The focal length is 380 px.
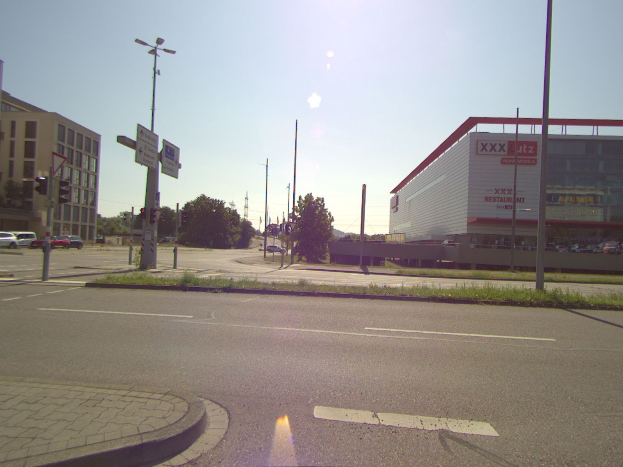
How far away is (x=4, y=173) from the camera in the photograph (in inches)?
2733

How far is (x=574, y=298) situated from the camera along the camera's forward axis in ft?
32.2

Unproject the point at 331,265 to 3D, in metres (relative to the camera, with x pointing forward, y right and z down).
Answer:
(26.34, 1.35, 2.15)

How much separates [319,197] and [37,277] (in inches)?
1374

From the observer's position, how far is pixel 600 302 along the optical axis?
9.68 metres

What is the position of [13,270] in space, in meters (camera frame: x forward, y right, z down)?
(15.24, -11.93, 1.42)

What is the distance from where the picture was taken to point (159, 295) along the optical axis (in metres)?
9.42

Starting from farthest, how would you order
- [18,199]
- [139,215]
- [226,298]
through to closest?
[18,199] > [139,215] > [226,298]

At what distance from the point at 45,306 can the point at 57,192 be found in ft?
19.9

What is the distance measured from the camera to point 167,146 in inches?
836

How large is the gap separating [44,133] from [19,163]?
7.04 meters

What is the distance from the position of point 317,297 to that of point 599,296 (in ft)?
25.0

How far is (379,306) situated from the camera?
27.9ft

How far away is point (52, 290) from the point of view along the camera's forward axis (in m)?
9.77

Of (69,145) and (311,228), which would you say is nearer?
(311,228)

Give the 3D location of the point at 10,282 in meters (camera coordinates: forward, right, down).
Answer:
(11.00, -8.70, 1.36)

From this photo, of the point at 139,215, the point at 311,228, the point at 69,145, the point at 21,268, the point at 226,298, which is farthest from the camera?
the point at 69,145

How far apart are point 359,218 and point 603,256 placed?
21.0 m

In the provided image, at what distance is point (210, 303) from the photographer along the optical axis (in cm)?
835

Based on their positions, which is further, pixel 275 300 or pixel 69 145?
pixel 69 145

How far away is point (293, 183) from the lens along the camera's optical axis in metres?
31.5

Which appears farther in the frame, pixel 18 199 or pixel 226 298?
pixel 18 199

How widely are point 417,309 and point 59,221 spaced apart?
265ft
